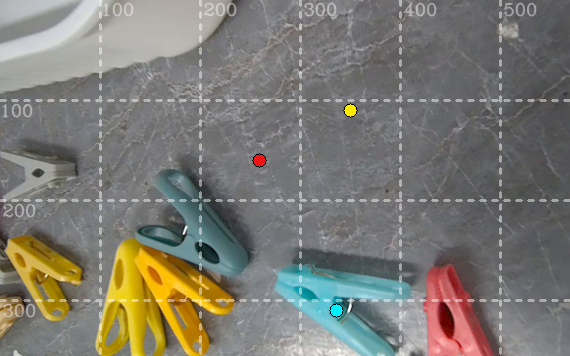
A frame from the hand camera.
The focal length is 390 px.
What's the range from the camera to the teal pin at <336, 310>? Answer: About 158 mm.
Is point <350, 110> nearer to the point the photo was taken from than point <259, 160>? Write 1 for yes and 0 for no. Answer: 1
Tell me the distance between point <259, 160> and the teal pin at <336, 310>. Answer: About 70 mm.
